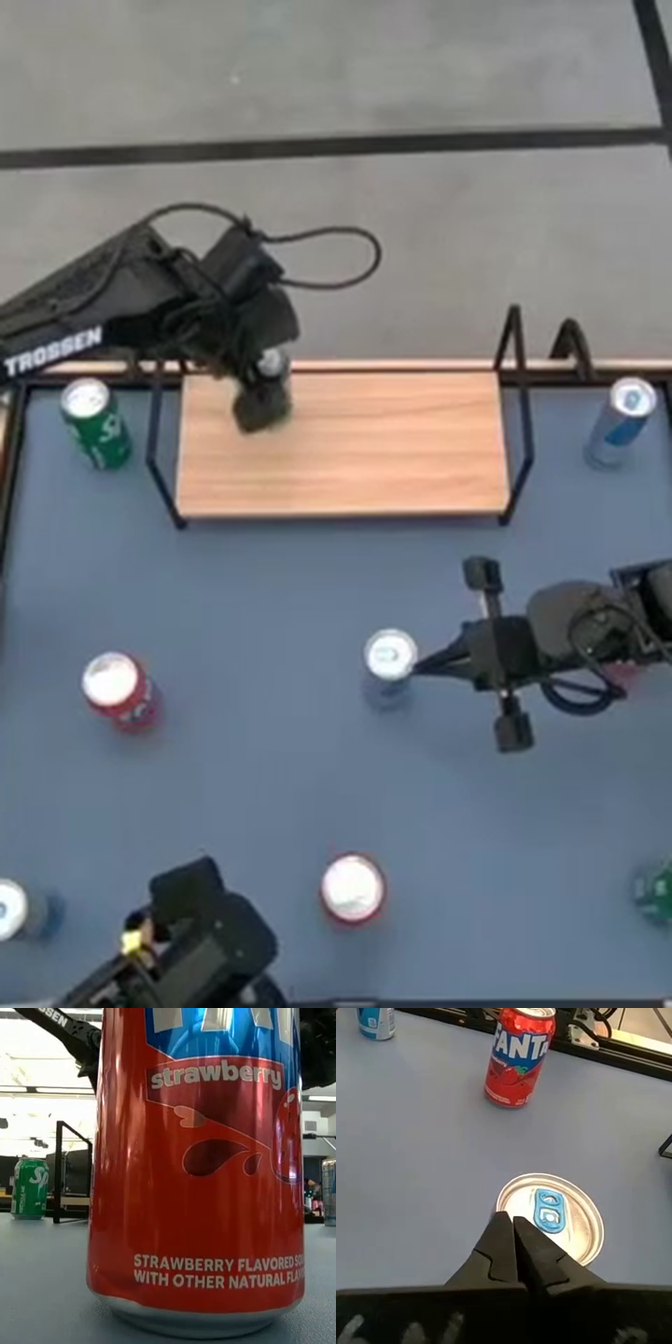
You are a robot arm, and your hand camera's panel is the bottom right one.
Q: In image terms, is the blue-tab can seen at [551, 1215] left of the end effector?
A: No.
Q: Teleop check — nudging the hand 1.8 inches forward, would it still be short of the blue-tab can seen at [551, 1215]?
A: No.
